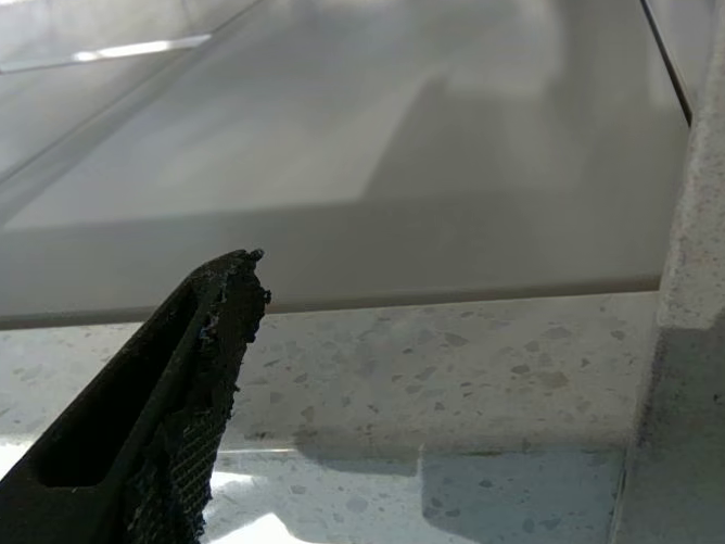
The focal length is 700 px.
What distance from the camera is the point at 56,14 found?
0.782 m

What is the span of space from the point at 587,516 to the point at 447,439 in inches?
1.19

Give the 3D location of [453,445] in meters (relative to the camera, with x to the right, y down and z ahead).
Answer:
(0.015, 0.028, 0.111)

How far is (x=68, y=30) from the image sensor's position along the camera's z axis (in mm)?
690

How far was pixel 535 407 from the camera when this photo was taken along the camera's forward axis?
0.111 metres

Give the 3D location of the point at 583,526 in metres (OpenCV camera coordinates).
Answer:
(0.039, 0.045, 0.118)

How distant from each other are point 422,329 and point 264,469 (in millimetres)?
38

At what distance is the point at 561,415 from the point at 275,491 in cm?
5.2

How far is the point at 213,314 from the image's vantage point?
0.348 feet

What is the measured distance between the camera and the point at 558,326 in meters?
0.127

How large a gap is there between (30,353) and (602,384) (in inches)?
4.83

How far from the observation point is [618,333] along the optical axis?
0.122 meters

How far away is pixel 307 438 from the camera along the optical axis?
0.119 meters

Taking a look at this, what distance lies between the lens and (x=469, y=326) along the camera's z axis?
0.132 metres

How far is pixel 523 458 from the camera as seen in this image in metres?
0.109

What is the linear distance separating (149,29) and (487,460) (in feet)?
1.938

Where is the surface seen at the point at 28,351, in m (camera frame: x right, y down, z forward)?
(-0.072, 0.018, 0.165)

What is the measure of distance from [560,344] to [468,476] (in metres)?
0.029
